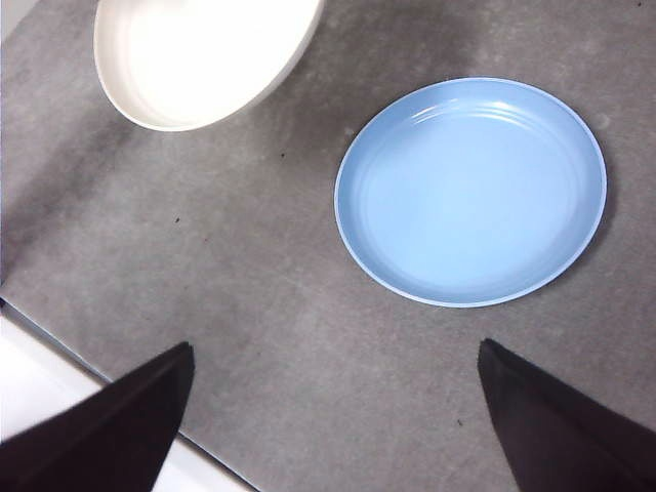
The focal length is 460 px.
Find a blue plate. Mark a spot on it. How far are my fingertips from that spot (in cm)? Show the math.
Where the fingertips would meet: pixel (339, 355), depth ~ 12.3 cm
Blue plate: pixel (469, 189), depth ~ 37.2 cm
Forward = object depth - fingertip depth = 37.2 - 12.3 = 24.9 cm
Right of the fingertips ~ 10.7 cm
Down from the fingertips ~ -7.4 cm
Total distance = sqrt(forward**2 + right**2 + down**2) = sqrt(24.9**2 + 10.7**2 + (-7.4)**2) = 28.1 cm
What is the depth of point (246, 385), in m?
0.366
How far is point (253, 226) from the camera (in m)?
0.425
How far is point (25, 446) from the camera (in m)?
0.075
